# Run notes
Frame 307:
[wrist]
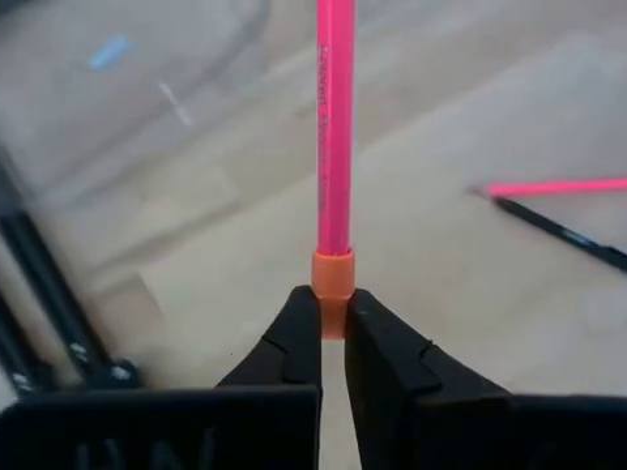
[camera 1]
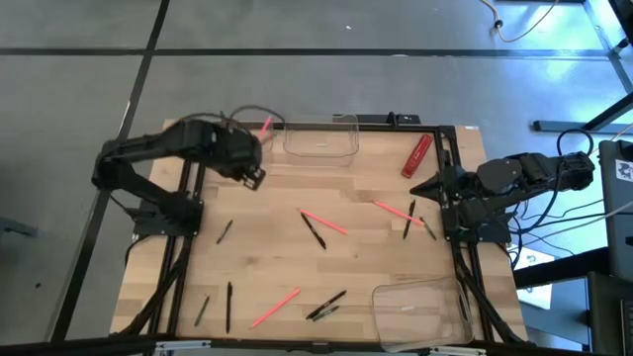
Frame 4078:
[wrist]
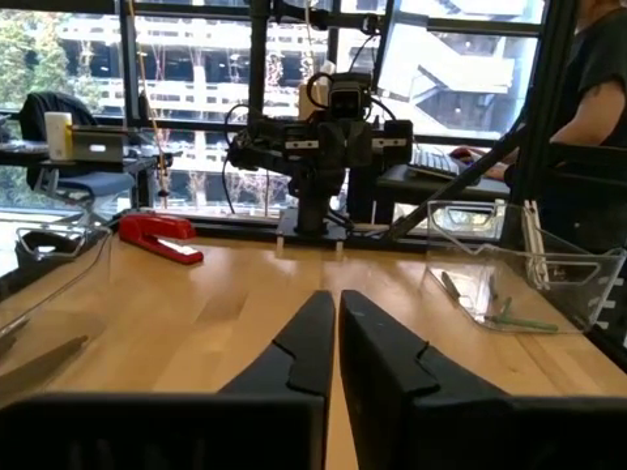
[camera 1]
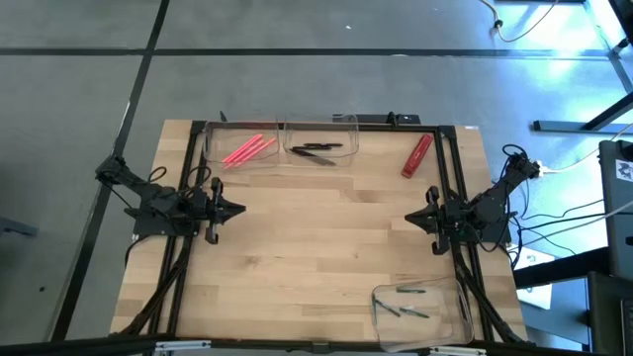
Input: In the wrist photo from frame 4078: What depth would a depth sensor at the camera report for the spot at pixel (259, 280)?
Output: 61.9cm
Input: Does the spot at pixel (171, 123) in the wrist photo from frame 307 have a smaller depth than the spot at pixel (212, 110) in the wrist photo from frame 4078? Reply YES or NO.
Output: YES
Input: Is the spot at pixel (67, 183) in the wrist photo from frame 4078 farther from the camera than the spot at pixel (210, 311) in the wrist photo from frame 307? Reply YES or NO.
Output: YES
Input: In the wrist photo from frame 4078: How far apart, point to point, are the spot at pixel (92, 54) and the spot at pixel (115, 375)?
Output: 332.3cm
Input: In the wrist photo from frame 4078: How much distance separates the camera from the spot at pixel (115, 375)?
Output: 38.6cm
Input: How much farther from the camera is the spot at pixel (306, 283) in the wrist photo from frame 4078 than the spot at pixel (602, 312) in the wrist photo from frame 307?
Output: 24.8cm
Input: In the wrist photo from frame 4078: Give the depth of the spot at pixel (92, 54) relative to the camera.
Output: 301.4cm
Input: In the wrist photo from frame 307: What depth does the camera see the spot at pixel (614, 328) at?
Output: 36.9cm
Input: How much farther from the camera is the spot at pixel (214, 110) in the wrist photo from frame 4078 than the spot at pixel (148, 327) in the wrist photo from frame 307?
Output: 271.3cm
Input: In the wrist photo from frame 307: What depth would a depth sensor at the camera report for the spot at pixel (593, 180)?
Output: 36.4cm
